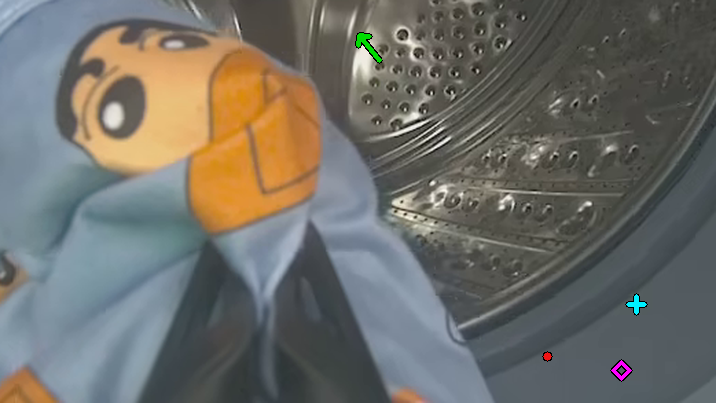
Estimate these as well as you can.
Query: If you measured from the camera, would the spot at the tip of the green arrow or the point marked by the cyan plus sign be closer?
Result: The point marked by the cyan plus sign
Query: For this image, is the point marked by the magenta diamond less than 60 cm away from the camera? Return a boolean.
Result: True
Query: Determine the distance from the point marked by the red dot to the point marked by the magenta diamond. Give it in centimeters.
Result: ~2.7 cm
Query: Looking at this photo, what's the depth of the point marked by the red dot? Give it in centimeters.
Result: ~24.6 cm
